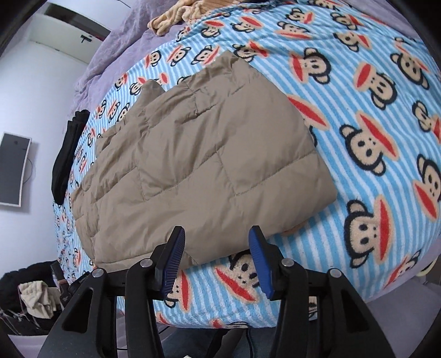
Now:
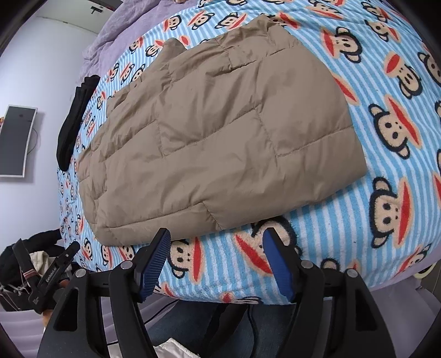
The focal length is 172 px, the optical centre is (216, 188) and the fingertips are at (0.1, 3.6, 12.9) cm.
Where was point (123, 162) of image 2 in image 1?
[111, 205]
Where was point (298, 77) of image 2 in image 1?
[255, 113]
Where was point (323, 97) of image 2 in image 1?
[280, 129]
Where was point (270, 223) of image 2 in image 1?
[244, 256]
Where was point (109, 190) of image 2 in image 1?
[101, 229]
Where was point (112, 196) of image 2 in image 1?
[105, 235]
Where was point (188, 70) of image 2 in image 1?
[162, 116]
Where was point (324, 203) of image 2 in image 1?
[297, 233]
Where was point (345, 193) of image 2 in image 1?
[318, 221]
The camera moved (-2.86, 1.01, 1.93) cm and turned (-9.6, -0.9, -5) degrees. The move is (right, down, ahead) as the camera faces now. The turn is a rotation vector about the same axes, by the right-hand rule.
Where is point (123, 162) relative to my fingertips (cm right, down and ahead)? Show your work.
Match in image 1: (111, 205)
Lens distortion: too large to triangulate
Estimated depth: about 22.2 cm
Right of the camera: about -13.6 cm
Down from the camera: about -3.8 cm
From the fingertips = (right, down, depth) - fingertips = (-13.6, -3.8, 22.2) - (0.1, 3.6, 12.9) = (-13.7, -7.4, 9.3) cm
Between the fingers? no
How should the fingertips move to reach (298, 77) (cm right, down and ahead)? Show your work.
Match in image 1: (255, 113)
Lens distortion: too large to triangulate
Estimated depth: about 12.7 cm
Right of the camera: about 8.0 cm
Down from the camera: about -10.9 cm
From the fingertips = (right, down, depth) - fingertips = (8.0, -10.9, 12.7) - (0.1, 3.6, 12.9) = (7.9, -14.5, -0.2) cm
Between the fingers? no
